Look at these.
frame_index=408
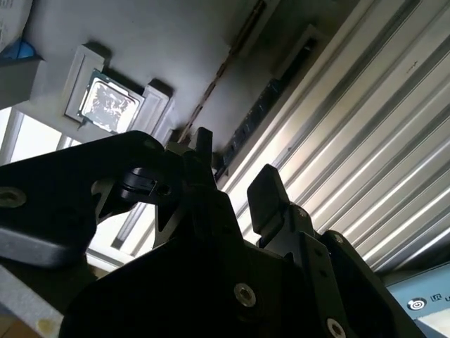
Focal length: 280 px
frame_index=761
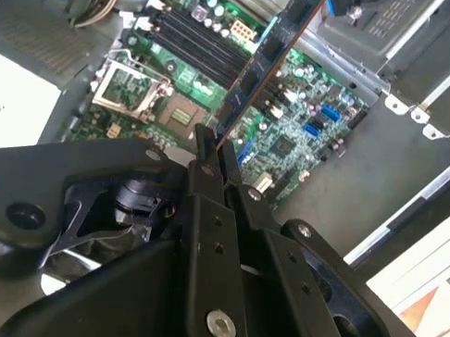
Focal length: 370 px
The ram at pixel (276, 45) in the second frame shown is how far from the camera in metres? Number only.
0.142
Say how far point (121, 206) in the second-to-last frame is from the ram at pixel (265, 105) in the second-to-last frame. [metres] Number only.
0.130
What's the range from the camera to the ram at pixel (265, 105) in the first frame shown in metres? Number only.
0.193
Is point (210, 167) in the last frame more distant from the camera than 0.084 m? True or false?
True.
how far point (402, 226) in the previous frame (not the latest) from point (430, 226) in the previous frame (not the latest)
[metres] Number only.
0.026
